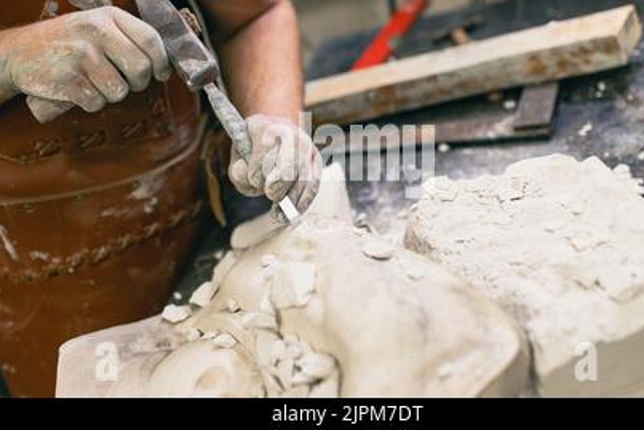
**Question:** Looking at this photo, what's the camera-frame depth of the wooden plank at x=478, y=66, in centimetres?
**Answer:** approx. 150.4 cm

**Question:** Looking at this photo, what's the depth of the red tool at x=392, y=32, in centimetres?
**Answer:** approx. 184.2 cm

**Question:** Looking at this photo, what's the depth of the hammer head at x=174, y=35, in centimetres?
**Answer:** approx. 116.8 cm

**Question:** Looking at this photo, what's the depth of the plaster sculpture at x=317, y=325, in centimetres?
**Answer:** approx. 102.7 cm

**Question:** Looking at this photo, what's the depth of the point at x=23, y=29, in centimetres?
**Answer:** approx. 115.4 cm

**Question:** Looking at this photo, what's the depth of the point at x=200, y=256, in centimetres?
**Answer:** approx. 137.5 cm

